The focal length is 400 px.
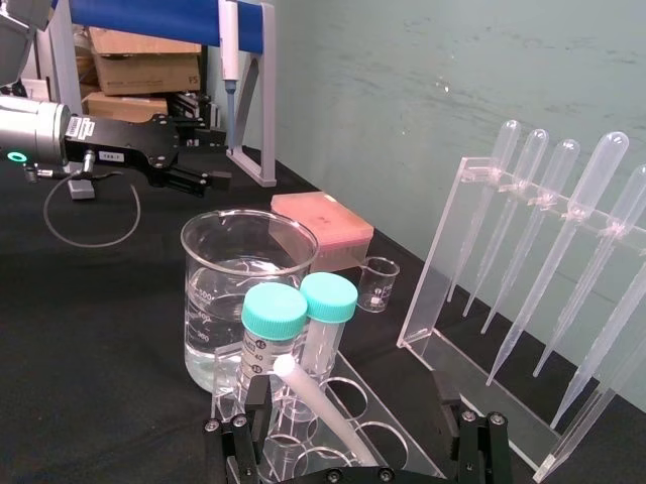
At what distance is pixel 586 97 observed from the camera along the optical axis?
59.0 cm

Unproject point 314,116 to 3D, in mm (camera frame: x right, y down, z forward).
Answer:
(-37, -389, 1171)

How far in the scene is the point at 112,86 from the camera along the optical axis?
161.9 centimetres

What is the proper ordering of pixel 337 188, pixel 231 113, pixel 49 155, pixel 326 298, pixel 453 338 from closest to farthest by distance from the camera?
pixel 326 298 → pixel 49 155 → pixel 453 338 → pixel 231 113 → pixel 337 188

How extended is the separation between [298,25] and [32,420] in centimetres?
120.6

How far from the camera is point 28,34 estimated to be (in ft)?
0.96

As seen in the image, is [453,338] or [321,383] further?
[453,338]

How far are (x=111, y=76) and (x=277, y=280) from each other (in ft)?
5.75

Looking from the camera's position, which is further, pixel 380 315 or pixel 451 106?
pixel 451 106

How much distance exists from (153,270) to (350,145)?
74.2cm

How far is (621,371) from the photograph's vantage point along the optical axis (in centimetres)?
23.7

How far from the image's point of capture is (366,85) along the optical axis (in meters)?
0.97

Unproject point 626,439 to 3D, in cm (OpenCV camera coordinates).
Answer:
(25.1, 16.0, 33.1)

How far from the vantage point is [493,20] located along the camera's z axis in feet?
2.26

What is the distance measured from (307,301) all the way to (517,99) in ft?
2.07

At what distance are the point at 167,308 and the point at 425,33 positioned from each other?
29.49 inches

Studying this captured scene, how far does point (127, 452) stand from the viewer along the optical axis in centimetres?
25.0

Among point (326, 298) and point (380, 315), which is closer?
point (326, 298)

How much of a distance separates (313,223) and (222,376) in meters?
0.24

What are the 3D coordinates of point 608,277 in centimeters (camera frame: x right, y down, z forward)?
(42.9, 4.5, 60.1)

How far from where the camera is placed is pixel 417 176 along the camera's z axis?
2.899ft

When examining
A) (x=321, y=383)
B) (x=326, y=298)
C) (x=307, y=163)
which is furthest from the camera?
(x=307, y=163)

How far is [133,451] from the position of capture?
251 mm
